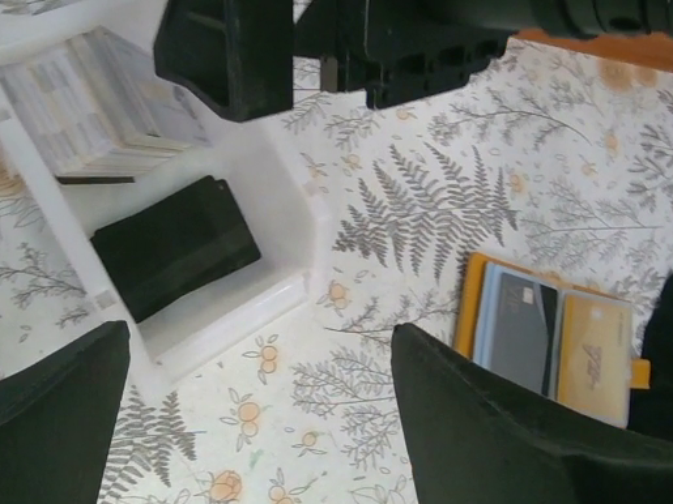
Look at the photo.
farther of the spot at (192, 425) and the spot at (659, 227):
the spot at (659, 227)
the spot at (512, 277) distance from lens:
419mm
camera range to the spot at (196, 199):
327mm
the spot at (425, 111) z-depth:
419mm
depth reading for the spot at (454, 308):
405mm
